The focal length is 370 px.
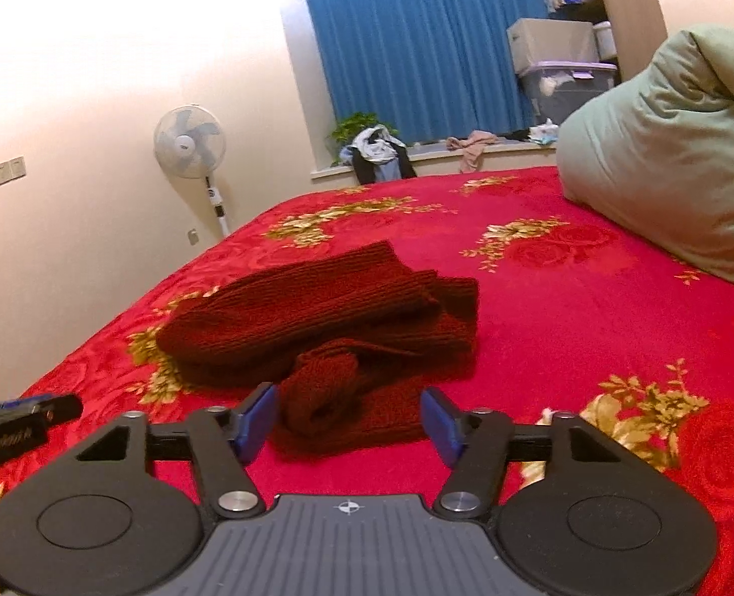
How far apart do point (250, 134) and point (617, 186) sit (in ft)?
6.35

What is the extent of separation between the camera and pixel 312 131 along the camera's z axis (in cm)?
204.9

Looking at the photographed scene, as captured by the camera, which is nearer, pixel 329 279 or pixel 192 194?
pixel 329 279

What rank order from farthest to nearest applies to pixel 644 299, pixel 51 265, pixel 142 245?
pixel 142 245 → pixel 51 265 → pixel 644 299

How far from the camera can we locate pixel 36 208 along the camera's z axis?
1093 mm

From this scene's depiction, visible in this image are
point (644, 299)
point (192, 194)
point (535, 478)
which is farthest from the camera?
point (192, 194)

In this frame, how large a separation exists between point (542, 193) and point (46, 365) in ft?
6.32

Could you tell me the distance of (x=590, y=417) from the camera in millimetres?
283

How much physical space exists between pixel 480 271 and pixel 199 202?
1981 millimetres

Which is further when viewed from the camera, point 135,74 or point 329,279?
point 135,74

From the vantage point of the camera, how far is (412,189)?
133.2cm

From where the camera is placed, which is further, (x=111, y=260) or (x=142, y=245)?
(x=142, y=245)

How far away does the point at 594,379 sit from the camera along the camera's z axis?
1.069 ft

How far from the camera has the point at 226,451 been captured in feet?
0.23

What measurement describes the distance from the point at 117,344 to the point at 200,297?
0.672 feet

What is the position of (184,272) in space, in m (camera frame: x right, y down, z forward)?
(-0.503, -0.071, 0.964)

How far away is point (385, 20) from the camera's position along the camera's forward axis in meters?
2.10

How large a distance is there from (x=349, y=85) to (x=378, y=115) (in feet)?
1.01

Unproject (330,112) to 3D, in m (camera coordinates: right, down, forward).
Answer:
(-0.241, -1.277, 2.386)

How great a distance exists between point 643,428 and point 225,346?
16.81 inches

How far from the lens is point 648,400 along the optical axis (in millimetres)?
278

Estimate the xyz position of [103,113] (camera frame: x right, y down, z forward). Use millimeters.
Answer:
(-1315, -948, 1402)

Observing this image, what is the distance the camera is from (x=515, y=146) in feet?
5.89
